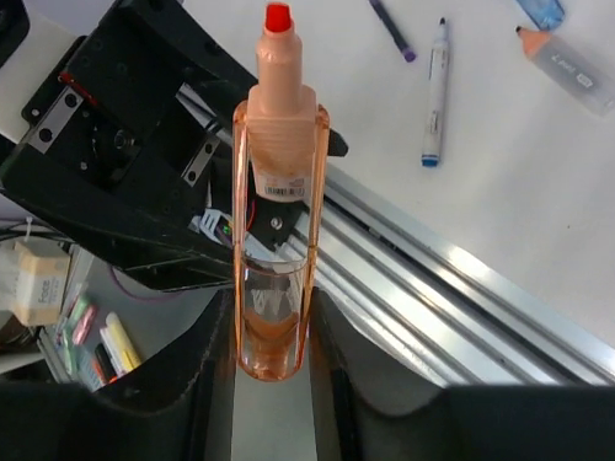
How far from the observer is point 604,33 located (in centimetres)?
37.9

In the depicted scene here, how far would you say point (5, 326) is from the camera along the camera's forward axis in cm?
149.9

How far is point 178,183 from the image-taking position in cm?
25.4

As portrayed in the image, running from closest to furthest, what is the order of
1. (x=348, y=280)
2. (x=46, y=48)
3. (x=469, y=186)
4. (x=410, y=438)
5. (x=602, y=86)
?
(x=410, y=438) < (x=46, y=48) < (x=602, y=86) < (x=469, y=186) < (x=348, y=280)

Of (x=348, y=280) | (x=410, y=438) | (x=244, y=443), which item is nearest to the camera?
(x=410, y=438)

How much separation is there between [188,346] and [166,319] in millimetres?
617

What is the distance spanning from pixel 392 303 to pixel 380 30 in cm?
27.7

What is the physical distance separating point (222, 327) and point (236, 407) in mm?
517

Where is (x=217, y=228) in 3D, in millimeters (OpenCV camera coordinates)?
(-120, -3, 630)

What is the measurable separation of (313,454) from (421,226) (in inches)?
10.53

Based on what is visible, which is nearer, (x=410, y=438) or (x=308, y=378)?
(x=410, y=438)

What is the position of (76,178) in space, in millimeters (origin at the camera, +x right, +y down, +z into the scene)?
(-96, -22, 195)

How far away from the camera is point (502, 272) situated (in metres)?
0.41

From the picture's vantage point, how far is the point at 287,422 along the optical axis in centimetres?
53.5

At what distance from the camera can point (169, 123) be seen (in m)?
0.25

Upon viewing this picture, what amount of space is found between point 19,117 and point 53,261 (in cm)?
71.8

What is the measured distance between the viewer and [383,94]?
0.49 meters

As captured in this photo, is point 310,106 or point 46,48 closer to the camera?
point 310,106

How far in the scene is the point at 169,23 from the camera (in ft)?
0.72

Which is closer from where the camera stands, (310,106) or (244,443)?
(310,106)

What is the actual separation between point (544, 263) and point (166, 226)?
314mm

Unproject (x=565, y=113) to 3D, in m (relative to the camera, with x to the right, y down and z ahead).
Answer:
(0.203, -0.092, 0.392)

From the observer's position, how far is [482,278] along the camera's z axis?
0.42 meters
